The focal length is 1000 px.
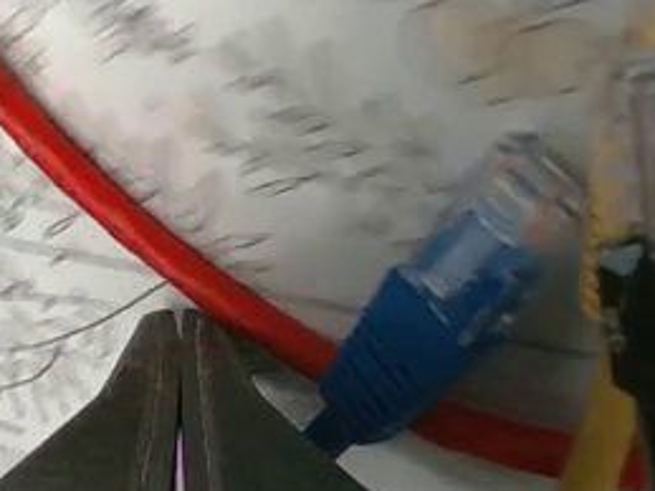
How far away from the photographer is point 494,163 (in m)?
0.114

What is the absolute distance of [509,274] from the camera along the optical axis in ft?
0.371

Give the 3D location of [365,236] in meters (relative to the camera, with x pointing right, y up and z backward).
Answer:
(0.005, 0.001, -0.128)

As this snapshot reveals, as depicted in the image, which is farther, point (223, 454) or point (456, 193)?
point (456, 193)

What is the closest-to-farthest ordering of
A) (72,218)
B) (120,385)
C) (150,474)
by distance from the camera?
(150,474) < (120,385) < (72,218)

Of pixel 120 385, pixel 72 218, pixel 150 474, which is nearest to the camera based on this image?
pixel 150 474

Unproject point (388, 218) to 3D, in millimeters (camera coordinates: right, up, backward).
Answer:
(7, 3, -125)

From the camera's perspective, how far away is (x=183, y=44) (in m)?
0.124

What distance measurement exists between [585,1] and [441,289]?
0.035 metres

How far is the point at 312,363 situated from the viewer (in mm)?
140

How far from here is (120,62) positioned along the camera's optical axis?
5.12 inches

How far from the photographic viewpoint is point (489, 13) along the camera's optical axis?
0.345 ft

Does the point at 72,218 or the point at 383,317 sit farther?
the point at 72,218

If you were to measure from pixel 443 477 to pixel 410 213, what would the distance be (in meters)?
0.042

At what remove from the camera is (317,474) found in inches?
3.45

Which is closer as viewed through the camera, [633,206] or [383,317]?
[633,206]

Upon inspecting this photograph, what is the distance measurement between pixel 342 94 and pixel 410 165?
0.038 ft

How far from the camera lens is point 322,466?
89mm

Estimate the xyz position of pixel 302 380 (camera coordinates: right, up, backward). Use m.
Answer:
(-0.004, -0.019, -0.145)

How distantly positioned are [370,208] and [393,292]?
0.011 metres

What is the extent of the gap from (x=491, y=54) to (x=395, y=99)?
1.3 cm

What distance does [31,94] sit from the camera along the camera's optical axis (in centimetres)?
14.1

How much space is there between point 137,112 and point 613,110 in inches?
2.51
